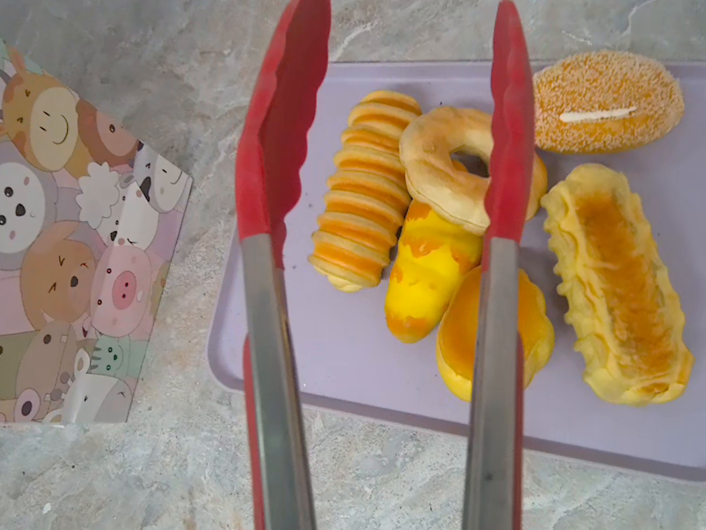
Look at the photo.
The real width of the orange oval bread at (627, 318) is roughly 6.3cm.
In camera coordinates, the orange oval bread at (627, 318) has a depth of 27.6cm.
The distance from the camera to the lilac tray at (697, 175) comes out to 32.5cm.
